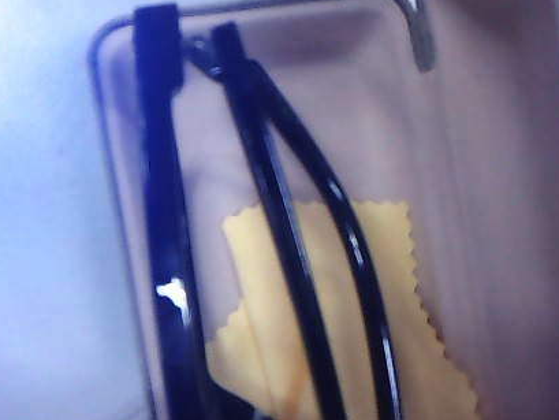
Range to the surface at <79, 385> in cm? Use a full sentence.
The range from the camera to the surface at <79, 385> is 13.2 cm.

Can the camera see the cloth right now? Yes or no?
yes

What's the range from the camera to the surface at <202, 60> in cm? Use a full sentence.
The range from the camera to the surface at <202, 60> is 12.9 cm.

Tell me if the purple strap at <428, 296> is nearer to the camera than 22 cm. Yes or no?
I don't see the purple strap anywhere in the frame.

